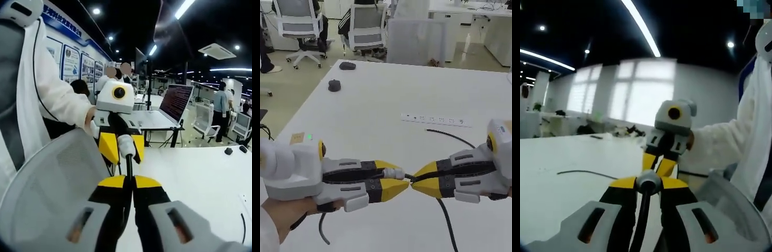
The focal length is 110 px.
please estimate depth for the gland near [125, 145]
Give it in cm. It's 13.6 centimetres away.
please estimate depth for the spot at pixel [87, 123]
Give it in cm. It's 28.0 centimetres away.
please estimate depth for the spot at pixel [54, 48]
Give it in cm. It's 120.6 centimetres away.
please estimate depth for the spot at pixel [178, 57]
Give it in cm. It's 47.3 centimetres away.
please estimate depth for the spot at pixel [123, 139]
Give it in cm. It's 14.3 centimetres away.
